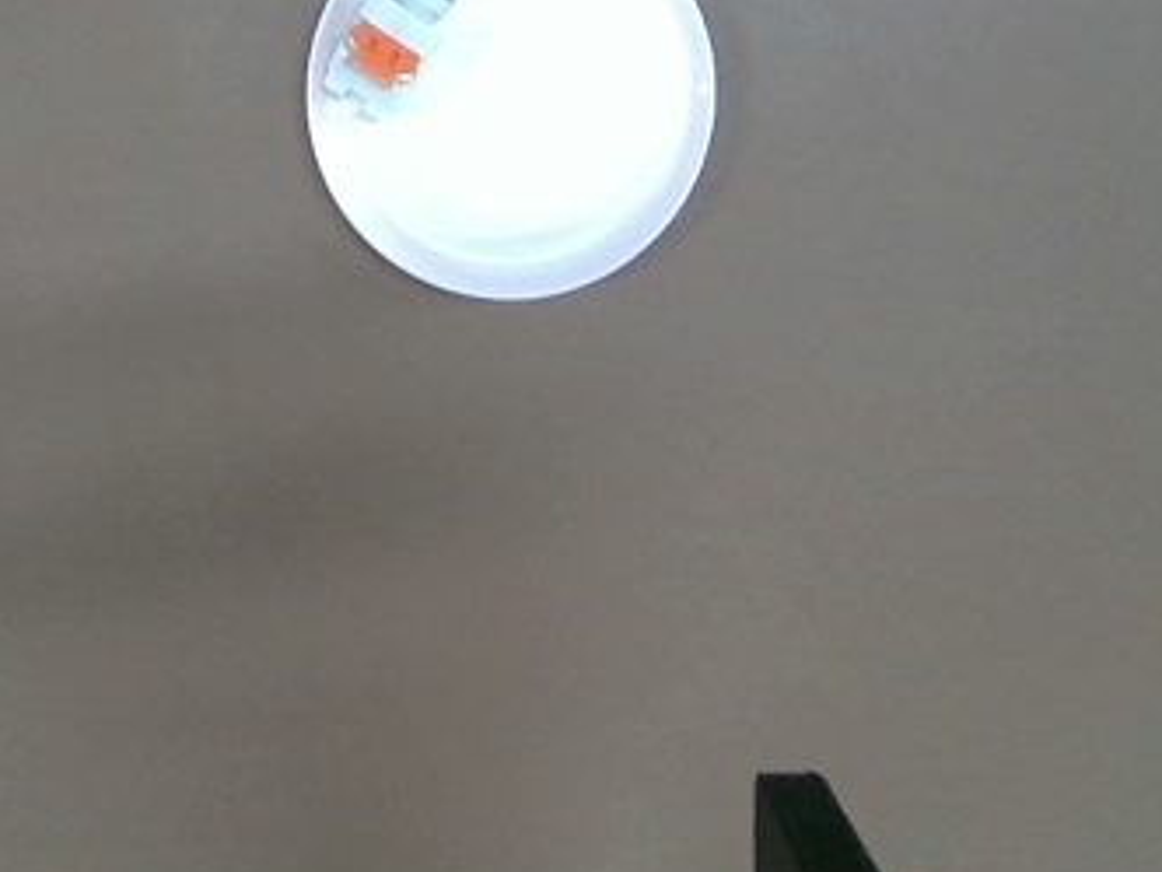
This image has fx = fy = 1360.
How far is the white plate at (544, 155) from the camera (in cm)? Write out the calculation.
Actual size ≈ 18.3 cm
Edge pixels: (309, 92), (712, 92)
Apparent size = 712 - 309 = 403 px
Depth = focal length · actual size / apparent size = 1360 · 18.3 / 403 = 61.8 cm
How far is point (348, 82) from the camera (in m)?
0.611
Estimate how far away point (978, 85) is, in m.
0.622
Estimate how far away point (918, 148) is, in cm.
62.8
